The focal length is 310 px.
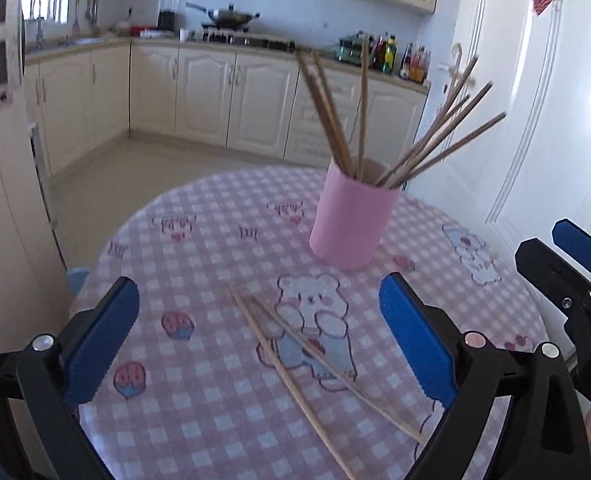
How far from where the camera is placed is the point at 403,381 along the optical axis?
24.6cm

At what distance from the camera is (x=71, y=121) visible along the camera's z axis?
1337mm

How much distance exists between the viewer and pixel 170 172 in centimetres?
173.9

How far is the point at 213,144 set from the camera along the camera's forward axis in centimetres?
201.8

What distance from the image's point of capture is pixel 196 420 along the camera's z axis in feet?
0.615

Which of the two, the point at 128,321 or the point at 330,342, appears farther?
the point at 330,342

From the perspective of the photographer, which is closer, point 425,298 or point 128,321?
point 128,321

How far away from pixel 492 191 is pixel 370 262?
45.7 cm

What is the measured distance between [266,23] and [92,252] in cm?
197.0

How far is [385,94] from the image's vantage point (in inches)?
65.34

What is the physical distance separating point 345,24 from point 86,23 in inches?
81.17

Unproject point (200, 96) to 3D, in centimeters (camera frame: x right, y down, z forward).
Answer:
(-61.7, -93.5, 180.4)

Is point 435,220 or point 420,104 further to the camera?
point 420,104

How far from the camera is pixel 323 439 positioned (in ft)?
0.639

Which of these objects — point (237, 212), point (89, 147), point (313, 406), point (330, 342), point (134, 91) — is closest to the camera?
point (313, 406)

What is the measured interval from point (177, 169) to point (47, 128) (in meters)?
0.860

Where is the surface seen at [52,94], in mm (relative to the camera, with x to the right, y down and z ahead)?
(-1252, -706, 1094)

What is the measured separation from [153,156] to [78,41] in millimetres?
1018

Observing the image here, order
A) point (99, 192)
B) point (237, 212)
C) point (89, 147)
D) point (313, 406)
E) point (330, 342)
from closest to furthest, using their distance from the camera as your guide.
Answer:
point (313, 406), point (330, 342), point (237, 212), point (99, 192), point (89, 147)

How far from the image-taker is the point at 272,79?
169.2cm

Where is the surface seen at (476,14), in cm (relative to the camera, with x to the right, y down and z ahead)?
(54.1, -59.0, 58.2)

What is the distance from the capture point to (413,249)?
15.97 inches

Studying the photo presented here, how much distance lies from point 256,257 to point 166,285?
104 mm
